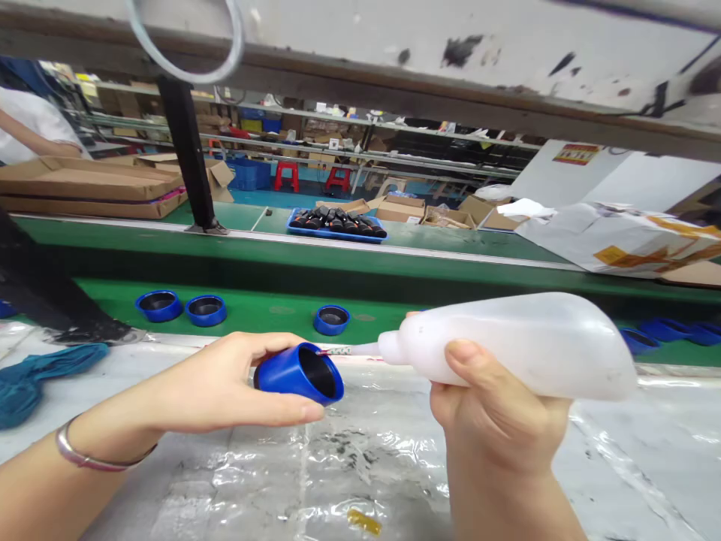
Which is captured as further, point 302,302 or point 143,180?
point 143,180

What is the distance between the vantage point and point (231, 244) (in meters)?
0.608

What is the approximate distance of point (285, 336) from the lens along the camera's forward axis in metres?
0.191

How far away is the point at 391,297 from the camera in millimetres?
683

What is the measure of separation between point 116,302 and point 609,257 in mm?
1351

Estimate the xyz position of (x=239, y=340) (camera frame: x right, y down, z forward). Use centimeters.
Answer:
(-9.0, 7.0, 16.3)

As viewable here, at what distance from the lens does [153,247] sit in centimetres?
49.9

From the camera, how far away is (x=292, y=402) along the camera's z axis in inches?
5.36

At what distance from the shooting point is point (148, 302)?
1.123ft

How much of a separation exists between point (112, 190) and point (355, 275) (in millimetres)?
726

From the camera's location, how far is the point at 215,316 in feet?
1.183

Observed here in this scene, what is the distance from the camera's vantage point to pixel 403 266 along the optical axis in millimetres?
718

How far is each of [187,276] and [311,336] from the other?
353mm

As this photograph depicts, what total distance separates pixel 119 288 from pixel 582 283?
1278 mm

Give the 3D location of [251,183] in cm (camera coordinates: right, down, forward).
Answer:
(-153.8, -163.1, 315.8)

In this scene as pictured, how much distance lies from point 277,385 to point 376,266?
1.845 ft

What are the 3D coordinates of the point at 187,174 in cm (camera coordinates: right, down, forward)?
(-38.1, -28.4, 47.1)

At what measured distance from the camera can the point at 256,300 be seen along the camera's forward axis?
43.8 centimetres

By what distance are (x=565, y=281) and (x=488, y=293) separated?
27.7cm
